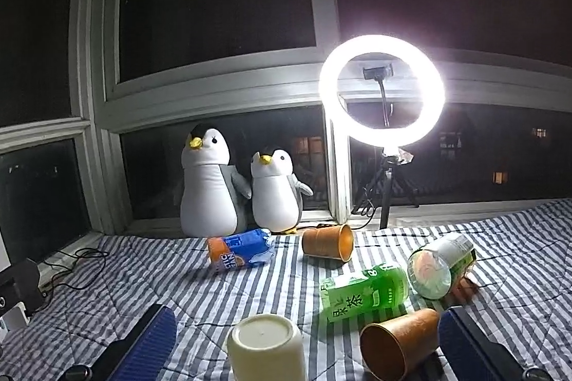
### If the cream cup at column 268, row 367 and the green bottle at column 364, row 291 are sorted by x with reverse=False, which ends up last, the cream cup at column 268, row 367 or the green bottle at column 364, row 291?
The green bottle.

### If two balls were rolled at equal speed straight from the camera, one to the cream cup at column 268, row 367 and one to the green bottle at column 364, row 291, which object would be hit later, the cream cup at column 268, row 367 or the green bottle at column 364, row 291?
The green bottle.

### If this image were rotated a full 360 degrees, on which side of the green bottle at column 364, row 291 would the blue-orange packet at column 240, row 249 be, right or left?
Left.

